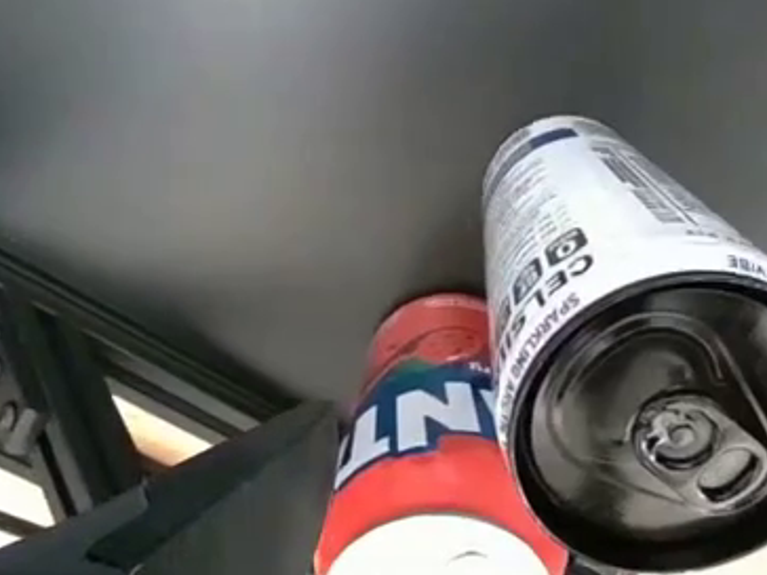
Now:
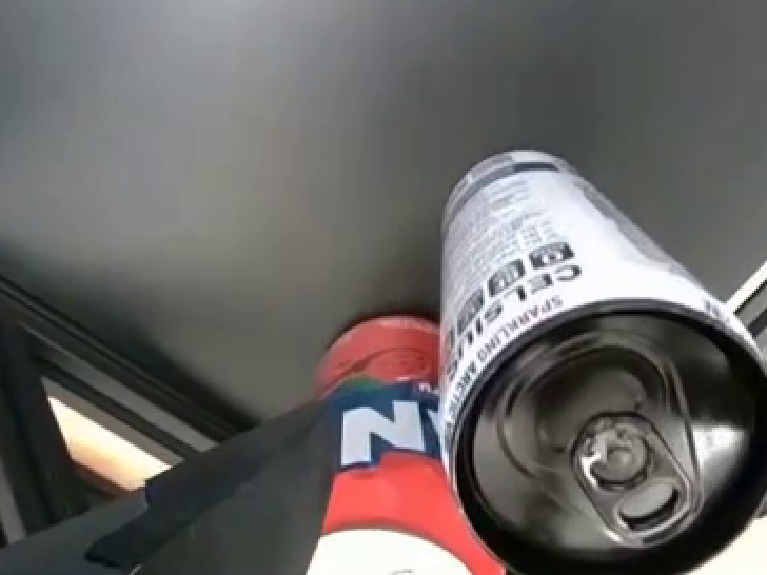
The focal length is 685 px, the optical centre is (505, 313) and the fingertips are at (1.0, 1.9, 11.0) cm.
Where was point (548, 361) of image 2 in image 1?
[599, 345]
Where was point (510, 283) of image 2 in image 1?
[551, 267]
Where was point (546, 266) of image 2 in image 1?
[585, 246]
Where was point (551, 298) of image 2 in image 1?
[594, 280]
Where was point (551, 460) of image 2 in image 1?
[606, 446]
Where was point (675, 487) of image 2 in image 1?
[752, 453]
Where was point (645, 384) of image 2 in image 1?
[704, 358]
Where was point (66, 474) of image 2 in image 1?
[134, 470]
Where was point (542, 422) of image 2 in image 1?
[594, 410]
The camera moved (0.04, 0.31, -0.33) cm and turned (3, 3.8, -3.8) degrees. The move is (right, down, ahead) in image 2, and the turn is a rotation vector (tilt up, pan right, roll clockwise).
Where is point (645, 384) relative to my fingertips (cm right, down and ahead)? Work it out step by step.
Same point in image 1: (704, 358)
Lens distortion: small
With the camera's turn undone = (704, 358) rotated by (-3, -3.8, 3.8) degrees = (652, 405)
Parallax in y = 405 - 384 = 21 px
Pixels from centre = 405 - 313 = 92 px
Depth = (focal length * move down - pixels from centre * move ahead) / parallax = (685 * 0.31 - 92 * (-0.33)) / 21 = (212.35 - (-30.36)) / 21 = 242.71 / 21 = 11.6 cm
Right of the camera = (x - centre x) * depth / focal length = (645 - 505) * 11.6 / 685 = 2.4 cm
Down from the camera = (y - centre y) * depth / focal length = (384 - 313) * 11.6 / 685 = 1.2 cm
Offset = (right, down, depth) - fingertips = (2.4, 1.2, 11.6) - (1.0, 1.9, 11.0) = (1.4, -0.7, 0.6) cm
If I closed now, would that point be between the fingertips? maybe
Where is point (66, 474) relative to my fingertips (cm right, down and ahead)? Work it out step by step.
Same point in image 1: (134, 470)
Lens distortion: small, but the point shifts too little to triangulate reliably
Estimated depth ~ 19.1 cm
Right of the camera ~ -12.4 cm
Down from the camera ~ 4.6 cm
Offset = (right, down, depth) - fingertips = (-12.4, 4.6, 19.1) - (1.0, 1.9, 11.0) = (-13.4, 2.7, 8.1) cm
If I closed now, would that point be between the fingertips? no
